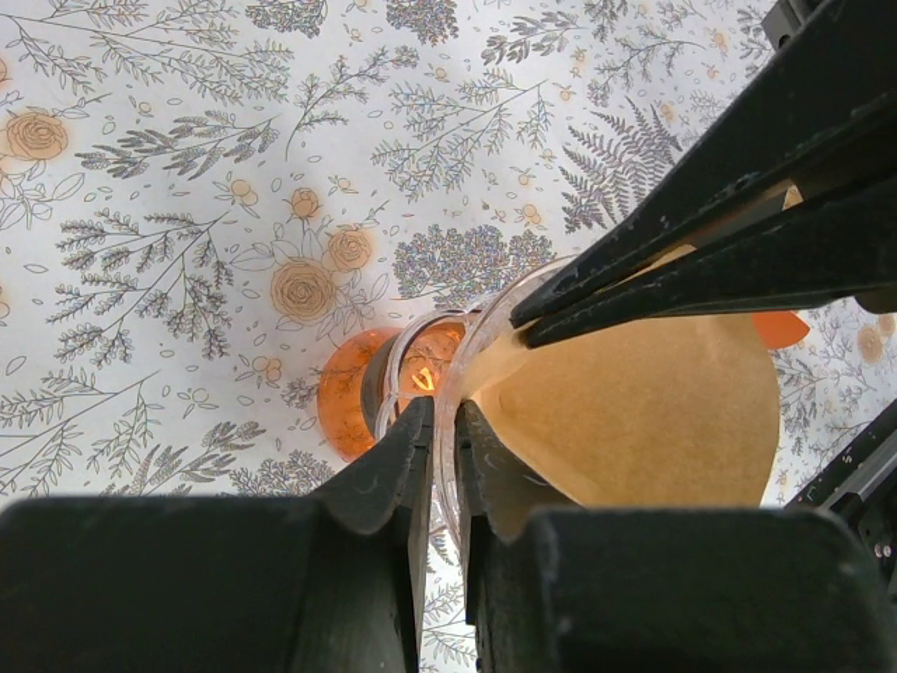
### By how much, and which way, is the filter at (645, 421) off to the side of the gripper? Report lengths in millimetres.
58 right

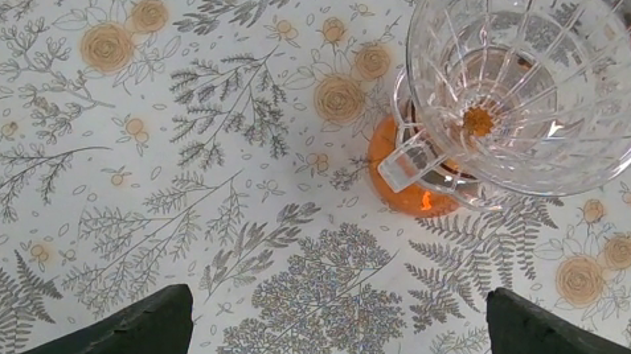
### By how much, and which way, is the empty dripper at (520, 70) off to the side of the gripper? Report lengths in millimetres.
88 right

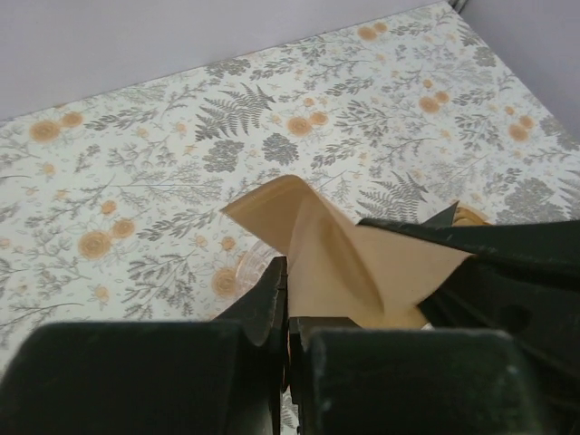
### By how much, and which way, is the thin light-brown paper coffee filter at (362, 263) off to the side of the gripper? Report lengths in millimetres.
28 right

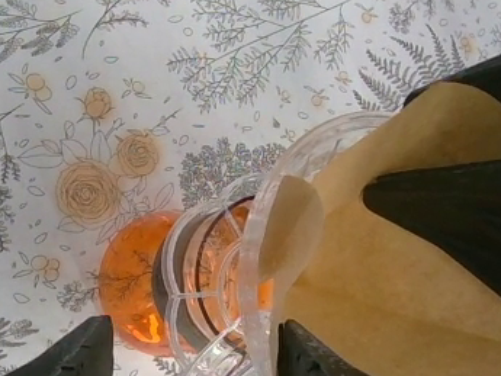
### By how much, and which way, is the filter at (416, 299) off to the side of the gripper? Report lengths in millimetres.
75 right

